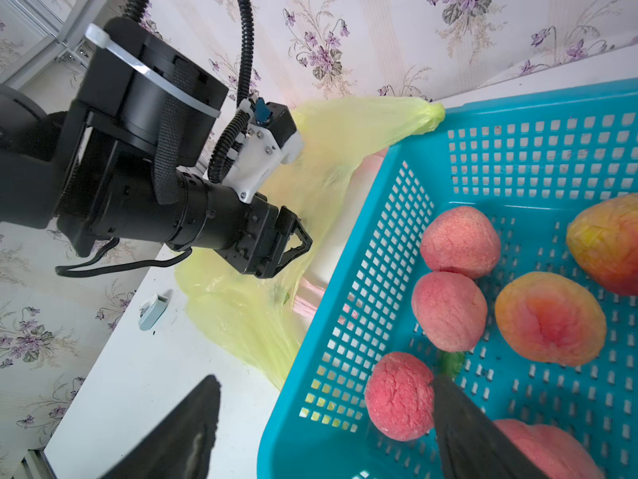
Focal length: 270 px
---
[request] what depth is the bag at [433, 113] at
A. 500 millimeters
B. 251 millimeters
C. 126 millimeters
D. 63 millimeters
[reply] B
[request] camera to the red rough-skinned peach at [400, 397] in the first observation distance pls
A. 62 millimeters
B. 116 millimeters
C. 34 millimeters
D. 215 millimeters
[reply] D
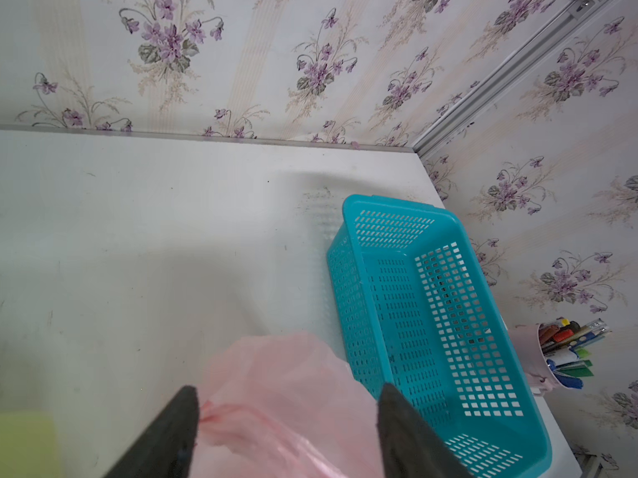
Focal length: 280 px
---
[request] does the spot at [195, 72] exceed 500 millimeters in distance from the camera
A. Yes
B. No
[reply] B
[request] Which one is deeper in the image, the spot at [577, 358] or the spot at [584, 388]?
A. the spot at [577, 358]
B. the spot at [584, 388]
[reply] B
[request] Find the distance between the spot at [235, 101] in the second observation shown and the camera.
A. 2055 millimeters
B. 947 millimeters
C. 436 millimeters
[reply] C
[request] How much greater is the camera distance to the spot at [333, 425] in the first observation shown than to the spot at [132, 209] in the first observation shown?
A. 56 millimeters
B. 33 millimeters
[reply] A
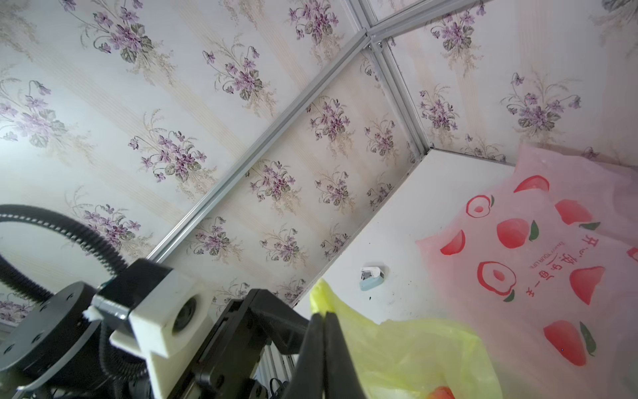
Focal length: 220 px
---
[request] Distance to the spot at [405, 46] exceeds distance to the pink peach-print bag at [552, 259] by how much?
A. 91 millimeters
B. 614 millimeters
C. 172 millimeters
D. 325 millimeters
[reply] C
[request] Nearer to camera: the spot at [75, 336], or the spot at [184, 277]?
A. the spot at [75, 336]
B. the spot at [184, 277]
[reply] B
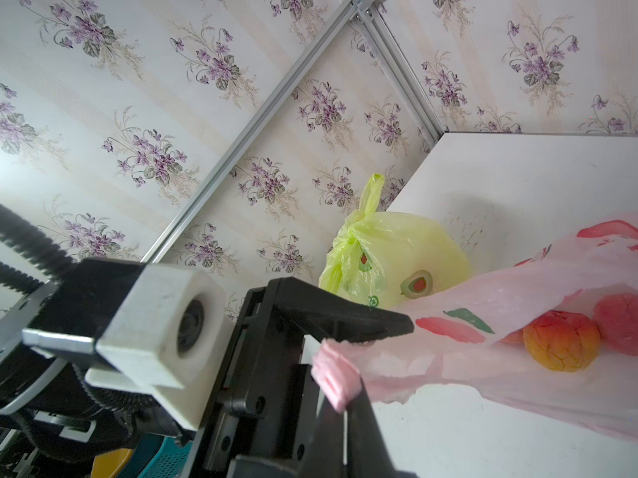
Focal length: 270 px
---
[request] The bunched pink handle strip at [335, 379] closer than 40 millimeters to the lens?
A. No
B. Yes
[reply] A
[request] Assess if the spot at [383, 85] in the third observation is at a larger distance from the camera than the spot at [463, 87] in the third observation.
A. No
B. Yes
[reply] B
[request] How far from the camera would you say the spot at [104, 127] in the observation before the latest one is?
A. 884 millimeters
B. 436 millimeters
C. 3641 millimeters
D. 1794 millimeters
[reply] B
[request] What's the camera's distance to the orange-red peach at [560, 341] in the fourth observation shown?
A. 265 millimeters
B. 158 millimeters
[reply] A
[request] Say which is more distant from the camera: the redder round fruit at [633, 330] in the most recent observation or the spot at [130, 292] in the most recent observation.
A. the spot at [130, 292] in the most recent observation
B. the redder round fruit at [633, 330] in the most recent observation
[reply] B
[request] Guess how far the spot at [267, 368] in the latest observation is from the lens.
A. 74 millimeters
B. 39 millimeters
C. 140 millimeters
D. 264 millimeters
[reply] C
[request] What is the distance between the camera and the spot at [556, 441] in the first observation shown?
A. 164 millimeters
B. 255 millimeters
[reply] A
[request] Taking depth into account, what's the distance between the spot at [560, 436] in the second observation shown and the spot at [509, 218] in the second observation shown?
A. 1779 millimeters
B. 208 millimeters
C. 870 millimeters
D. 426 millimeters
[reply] D
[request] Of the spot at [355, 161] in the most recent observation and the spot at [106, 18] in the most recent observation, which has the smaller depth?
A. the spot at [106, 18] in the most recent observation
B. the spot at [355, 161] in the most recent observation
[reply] A
